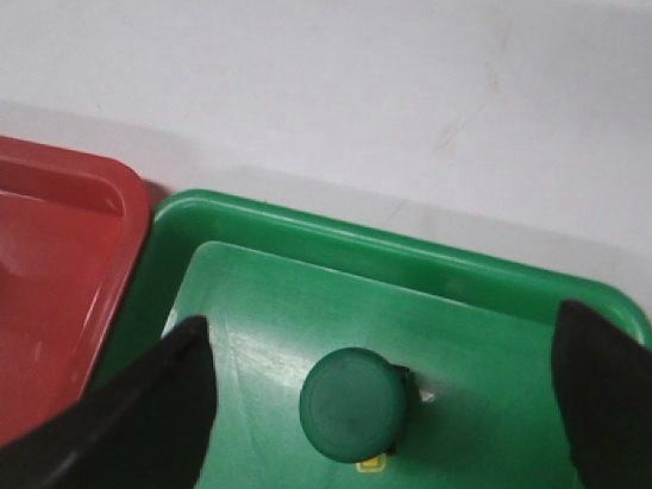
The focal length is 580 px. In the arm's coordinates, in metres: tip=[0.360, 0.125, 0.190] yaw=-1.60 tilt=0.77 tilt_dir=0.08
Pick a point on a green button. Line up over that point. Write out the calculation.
Green button: at (352, 400)
Where the gripper would land: (431, 409)
Error right in the image ≈ -0.025 m
Error up in the image ≈ -0.002 m
Image right, in the arm's axes = (cos(yaw), sin(yaw)) = (cos(-1.60), sin(-1.60)) = (-0.029, -1.000)
Image up, in the arm's axes = (-sin(yaw), cos(yaw)) = (1.000, -0.029)
Move = error right × image right + error up × image up = -0.025 × (-0.029, -1.000) + (-0.002) × (1.000, -0.029) = (-0.001, 0.025) m
Goal = tip + move = (0.360, 0.125) + (-0.001, 0.025) = (0.359, 0.150) m
Distance to move = √((-0.001)² + 0.025²) = 0.025 m
Lined up already (within 0.02 m)? 0.025 ≥ 0.02, so no
